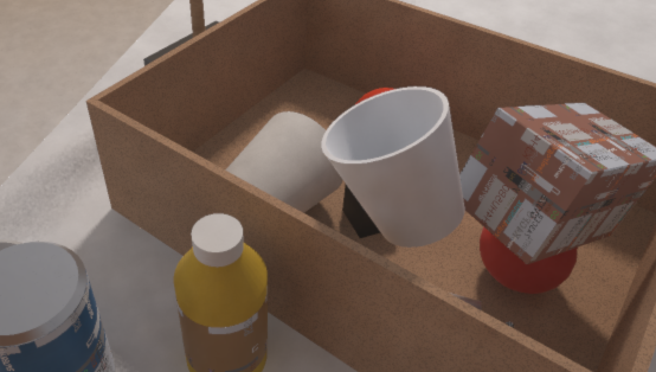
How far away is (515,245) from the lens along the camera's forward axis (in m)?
0.40

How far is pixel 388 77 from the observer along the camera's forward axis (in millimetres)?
655

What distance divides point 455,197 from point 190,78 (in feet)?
0.90

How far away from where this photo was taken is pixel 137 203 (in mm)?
499

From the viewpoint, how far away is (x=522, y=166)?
39.2cm

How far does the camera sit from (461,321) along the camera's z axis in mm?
346

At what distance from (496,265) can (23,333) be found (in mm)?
330

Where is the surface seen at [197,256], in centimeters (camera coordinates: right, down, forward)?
(-7.6, 4.1, 35.2)

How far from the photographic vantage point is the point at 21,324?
0.32 m

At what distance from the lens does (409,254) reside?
521 millimetres

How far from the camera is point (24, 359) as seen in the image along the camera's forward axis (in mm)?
328

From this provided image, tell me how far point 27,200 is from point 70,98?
5.558 feet

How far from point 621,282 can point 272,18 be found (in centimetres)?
39.3

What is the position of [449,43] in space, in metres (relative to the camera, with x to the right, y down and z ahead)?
(0.116, -0.137, 0.592)

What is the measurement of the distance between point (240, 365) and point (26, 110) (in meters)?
1.92

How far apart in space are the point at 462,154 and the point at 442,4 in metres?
0.33

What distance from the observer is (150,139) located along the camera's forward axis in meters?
0.43

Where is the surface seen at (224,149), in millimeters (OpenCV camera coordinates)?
(-103, -36, 600)
